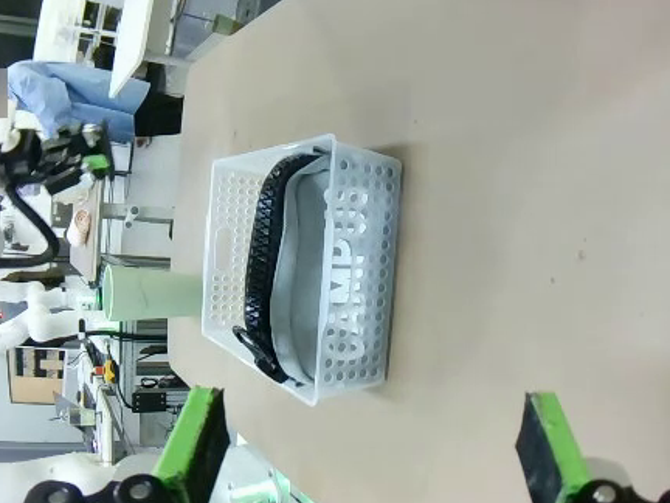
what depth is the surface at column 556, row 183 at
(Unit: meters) Approx. 0.33 meters.
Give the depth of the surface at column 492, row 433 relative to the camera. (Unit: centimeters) Approx. 37 centimeters.
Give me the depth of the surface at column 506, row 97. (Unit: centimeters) Approx. 37 centimeters.
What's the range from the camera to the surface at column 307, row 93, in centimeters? Approx. 62 centimeters.
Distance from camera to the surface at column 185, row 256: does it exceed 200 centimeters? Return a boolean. False
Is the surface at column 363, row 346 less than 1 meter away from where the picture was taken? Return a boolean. True
